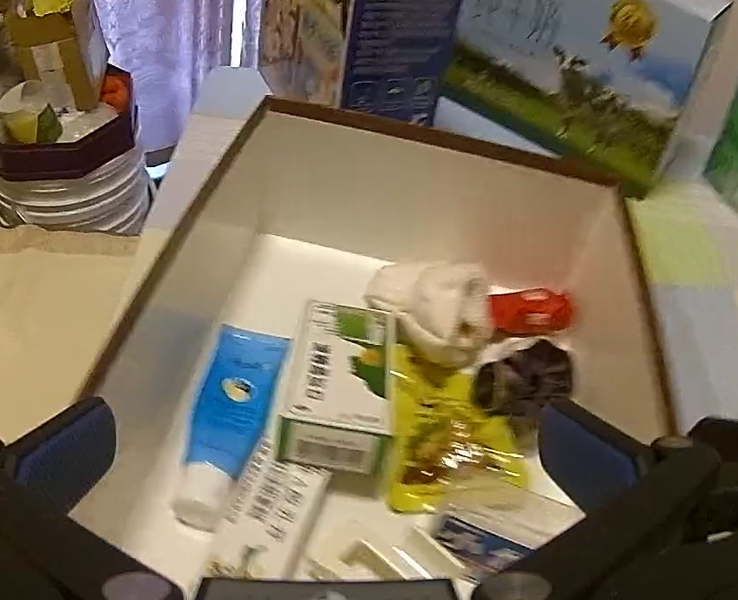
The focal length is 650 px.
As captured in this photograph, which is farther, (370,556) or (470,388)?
(470,388)

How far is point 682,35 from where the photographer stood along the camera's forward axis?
18.68 inches

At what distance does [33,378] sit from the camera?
0.652 metres

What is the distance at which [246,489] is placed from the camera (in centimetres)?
30.0

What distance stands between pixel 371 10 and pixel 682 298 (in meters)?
0.336

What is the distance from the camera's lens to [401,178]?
0.418 meters

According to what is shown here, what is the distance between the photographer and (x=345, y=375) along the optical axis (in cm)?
33.2

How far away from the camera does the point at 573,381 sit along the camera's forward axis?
1.203ft

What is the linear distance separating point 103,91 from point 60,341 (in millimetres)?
528

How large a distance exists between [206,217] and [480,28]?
0.401 meters

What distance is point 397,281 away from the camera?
40.6cm

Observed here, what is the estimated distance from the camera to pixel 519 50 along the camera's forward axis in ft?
1.918

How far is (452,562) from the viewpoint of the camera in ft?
0.908

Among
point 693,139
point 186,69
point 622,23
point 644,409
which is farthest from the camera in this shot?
point 186,69

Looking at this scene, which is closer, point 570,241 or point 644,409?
point 644,409

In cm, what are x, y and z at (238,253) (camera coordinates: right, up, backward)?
(-8.6, 3.0, -41.9)

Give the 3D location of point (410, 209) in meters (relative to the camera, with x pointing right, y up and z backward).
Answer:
(0.028, 0.060, -0.433)

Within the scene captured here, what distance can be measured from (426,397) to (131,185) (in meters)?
0.803

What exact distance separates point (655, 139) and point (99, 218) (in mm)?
819

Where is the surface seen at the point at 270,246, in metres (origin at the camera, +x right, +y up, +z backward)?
(-0.071, 0.038, -0.461)

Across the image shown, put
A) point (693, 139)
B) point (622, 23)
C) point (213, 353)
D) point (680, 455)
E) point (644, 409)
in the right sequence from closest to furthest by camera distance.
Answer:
point (680, 455) < point (644, 409) < point (213, 353) < point (622, 23) < point (693, 139)

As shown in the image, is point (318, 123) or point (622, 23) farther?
point (622, 23)

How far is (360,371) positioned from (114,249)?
1.927 feet
